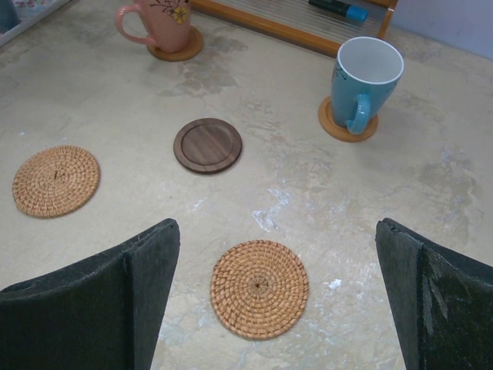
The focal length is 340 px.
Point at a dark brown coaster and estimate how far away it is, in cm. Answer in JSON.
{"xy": [208, 144], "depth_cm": 44.6}
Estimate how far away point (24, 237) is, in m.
0.372
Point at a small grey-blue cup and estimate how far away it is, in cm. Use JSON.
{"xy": [4, 18], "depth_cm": 50.0}
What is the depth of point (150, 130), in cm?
45.6
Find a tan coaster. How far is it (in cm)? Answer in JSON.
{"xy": [259, 283], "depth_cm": 36.6}
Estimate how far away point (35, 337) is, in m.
0.062
